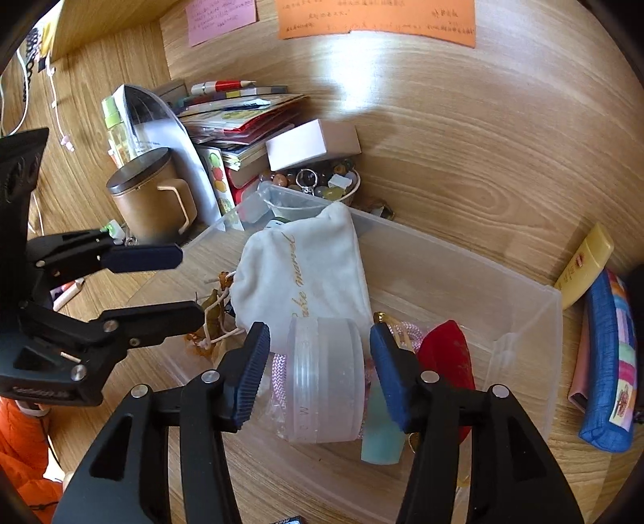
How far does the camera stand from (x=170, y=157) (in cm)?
23.2

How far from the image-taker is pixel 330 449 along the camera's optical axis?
13.5 centimetres

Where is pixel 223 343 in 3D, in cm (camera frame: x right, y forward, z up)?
(-7.6, 18.4, -6.0)

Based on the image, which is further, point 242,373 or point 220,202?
point 220,202

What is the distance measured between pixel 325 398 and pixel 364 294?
0.09 m

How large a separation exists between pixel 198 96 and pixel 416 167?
288mm

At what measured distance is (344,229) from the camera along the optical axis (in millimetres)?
170

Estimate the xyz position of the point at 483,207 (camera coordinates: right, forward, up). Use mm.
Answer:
(176, 217, 64)

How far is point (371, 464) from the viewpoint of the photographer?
4.93 inches

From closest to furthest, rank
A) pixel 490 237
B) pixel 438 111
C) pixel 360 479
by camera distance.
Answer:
pixel 360 479 < pixel 438 111 < pixel 490 237

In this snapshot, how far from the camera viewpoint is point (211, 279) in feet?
0.80

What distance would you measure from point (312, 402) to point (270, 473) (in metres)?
0.10

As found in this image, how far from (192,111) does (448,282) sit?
1.070ft

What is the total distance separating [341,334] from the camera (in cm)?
10.3

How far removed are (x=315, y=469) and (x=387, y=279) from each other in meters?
0.16

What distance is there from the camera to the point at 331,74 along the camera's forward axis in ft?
0.68

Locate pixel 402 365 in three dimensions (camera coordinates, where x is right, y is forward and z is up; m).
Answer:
(0.031, 0.082, -0.035)

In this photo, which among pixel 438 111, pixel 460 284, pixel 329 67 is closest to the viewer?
pixel 460 284

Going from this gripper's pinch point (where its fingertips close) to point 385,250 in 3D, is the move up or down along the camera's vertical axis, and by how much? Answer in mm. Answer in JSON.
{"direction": "up", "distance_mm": 50}

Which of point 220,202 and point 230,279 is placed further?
point 220,202

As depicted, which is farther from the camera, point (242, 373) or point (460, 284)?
point (460, 284)

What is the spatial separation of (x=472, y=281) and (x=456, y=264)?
0.062 ft

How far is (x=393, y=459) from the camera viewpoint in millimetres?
98

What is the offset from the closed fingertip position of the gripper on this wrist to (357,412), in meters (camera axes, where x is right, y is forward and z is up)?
(0.015, -0.043, -0.021)

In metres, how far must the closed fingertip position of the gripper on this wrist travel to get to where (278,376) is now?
0.04

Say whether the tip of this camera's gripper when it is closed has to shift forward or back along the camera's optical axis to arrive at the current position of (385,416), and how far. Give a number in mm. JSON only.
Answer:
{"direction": "back", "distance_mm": 21}

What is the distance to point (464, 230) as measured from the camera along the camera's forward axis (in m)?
0.25
